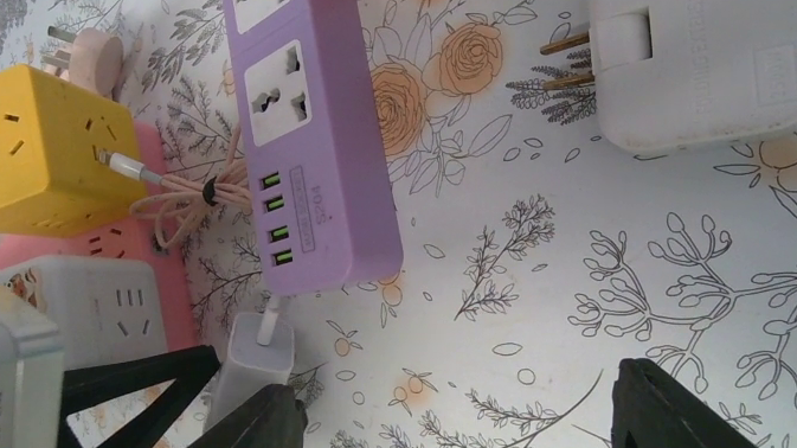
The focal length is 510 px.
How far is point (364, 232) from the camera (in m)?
0.187
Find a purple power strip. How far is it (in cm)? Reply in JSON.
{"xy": [325, 213], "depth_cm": 18.7}
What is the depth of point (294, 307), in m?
0.240
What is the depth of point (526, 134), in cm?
17.5
